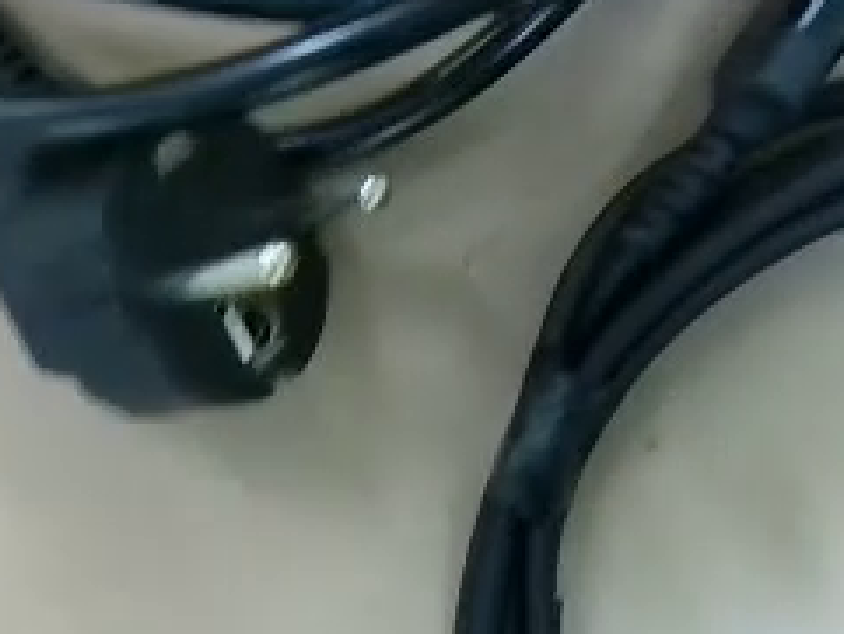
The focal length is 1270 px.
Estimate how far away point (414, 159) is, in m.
0.172
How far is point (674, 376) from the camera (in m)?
0.182
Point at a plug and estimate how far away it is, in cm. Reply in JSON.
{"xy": [152, 264], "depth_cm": 14.3}
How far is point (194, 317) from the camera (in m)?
0.147
